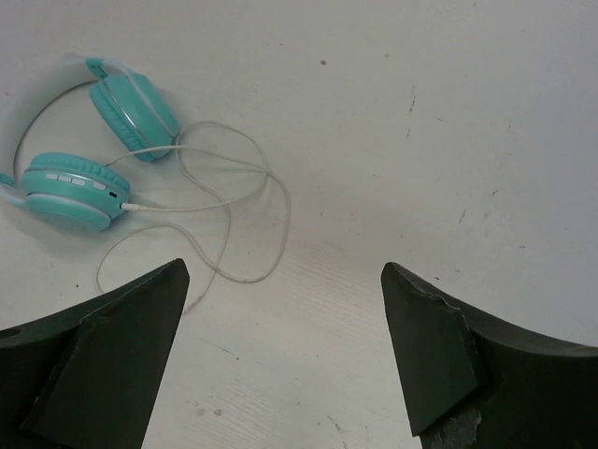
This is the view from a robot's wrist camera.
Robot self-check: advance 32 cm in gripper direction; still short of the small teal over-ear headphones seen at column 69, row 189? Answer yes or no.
No
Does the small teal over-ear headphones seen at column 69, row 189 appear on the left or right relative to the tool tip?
Relative to the gripper, the small teal over-ear headphones seen at column 69, row 189 is on the left.
